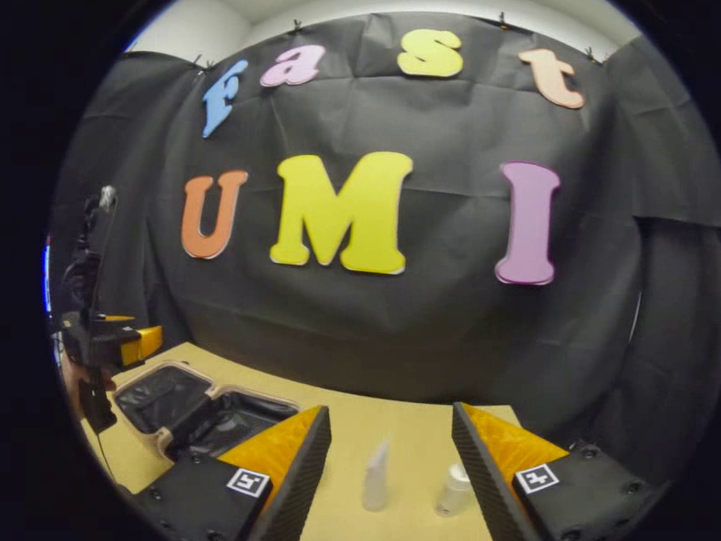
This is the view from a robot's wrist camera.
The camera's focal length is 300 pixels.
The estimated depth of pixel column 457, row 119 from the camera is 25.7 inches.
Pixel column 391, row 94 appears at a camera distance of 27.1 inches.
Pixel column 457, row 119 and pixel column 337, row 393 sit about 34.6 inches from each other.
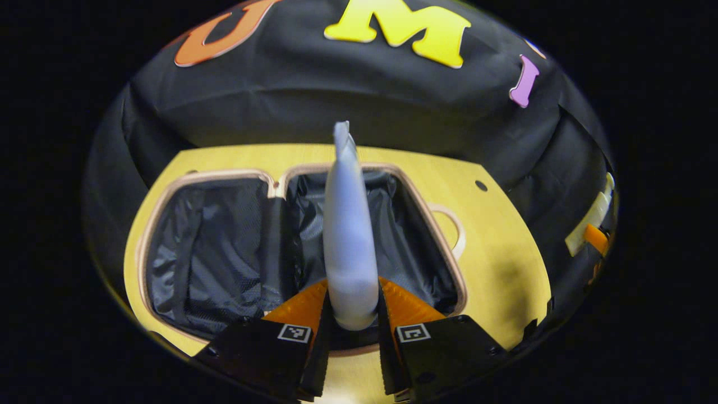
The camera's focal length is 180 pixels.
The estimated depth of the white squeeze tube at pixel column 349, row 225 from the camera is 3.8 inches.
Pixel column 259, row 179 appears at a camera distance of 10.1 inches.
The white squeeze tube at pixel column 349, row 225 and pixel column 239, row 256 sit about 6.8 inches from each other.
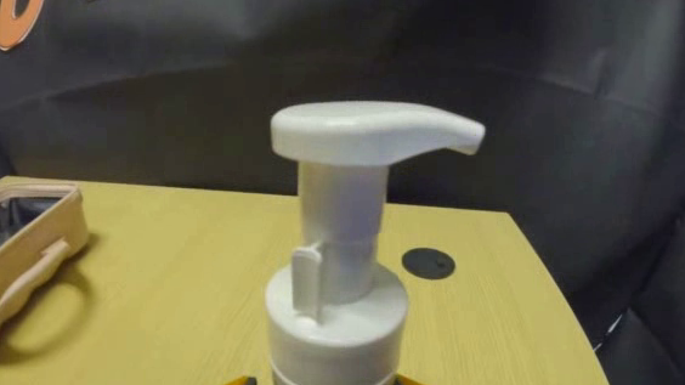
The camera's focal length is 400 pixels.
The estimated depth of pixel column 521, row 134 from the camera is 21.5 inches.
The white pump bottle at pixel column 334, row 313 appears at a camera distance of 4.0 inches.
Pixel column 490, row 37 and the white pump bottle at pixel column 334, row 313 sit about 20.8 inches from each other.
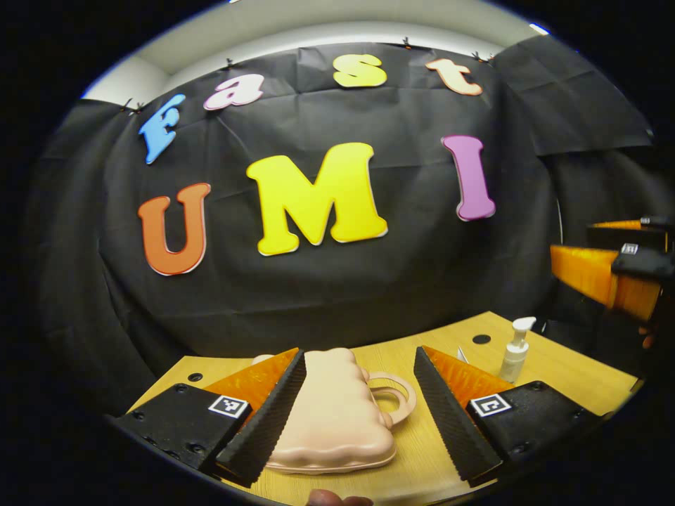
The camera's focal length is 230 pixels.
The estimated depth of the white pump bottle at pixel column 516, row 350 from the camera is 9.5 inches.
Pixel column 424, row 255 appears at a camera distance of 23.2 inches.
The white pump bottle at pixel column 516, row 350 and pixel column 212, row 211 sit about 31.4 inches from each other.
